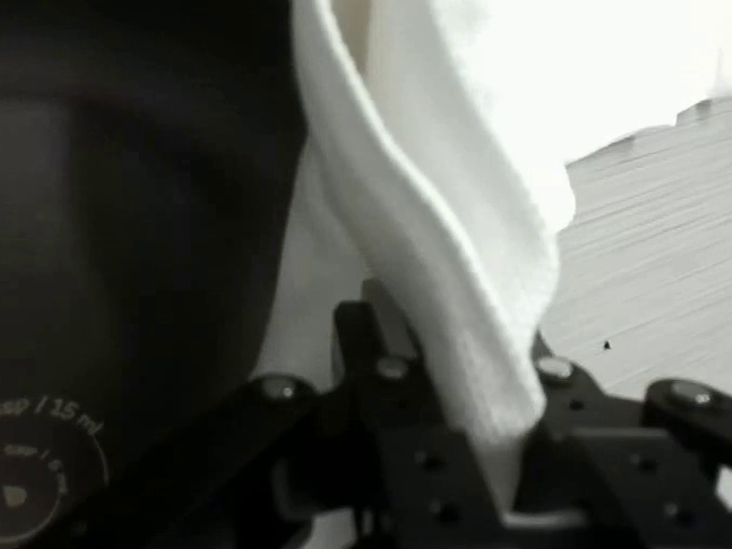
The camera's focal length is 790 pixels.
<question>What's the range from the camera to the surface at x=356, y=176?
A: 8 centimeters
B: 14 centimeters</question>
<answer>B</answer>
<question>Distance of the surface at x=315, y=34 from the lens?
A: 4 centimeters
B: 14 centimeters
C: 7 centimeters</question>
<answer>B</answer>
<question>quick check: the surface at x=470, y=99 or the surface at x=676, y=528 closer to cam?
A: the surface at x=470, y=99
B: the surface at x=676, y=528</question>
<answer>B</answer>
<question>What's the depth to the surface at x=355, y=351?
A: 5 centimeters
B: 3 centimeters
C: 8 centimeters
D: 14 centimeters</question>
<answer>D</answer>
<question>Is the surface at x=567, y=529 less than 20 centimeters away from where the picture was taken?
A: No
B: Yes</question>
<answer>B</answer>
